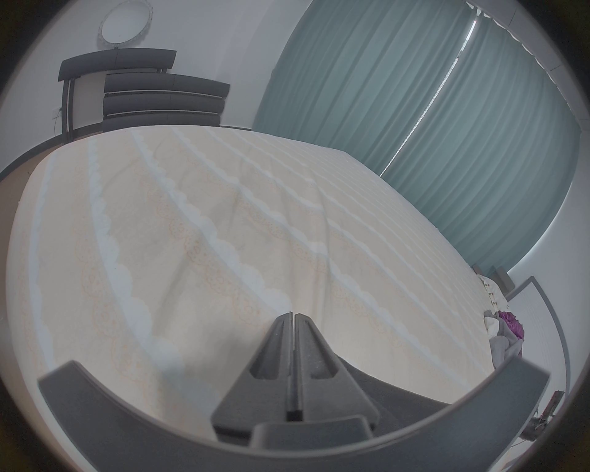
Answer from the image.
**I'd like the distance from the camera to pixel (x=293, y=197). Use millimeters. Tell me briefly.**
Judging by eye, pixel (x=293, y=197) is 230 millimeters from the camera.

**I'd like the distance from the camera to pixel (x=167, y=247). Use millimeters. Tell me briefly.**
Judging by eye, pixel (x=167, y=247) is 100 millimeters from the camera.

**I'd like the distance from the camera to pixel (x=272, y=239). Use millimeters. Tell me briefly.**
Judging by eye, pixel (x=272, y=239) is 155 millimeters from the camera.

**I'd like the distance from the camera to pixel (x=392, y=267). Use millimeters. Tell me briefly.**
Judging by eye, pixel (x=392, y=267) is 223 millimeters from the camera.

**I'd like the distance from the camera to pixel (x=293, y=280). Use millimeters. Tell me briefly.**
Judging by eye, pixel (x=293, y=280) is 133 millimeters from the camera.

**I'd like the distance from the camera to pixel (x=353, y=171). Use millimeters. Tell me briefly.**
Judging by eye, pixel (x=353, y=171) is 648 millimeters from the camera.

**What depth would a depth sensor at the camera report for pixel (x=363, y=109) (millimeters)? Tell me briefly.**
The range from the camera to pixel (x=363, y=109) is 1123 millimeters.

